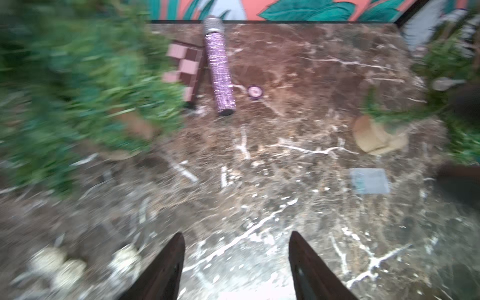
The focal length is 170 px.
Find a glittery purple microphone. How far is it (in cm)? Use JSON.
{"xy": [214, 28], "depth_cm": 39.4}
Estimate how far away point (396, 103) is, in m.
0.472
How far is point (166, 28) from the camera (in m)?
0.425
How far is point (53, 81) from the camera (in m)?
0.138
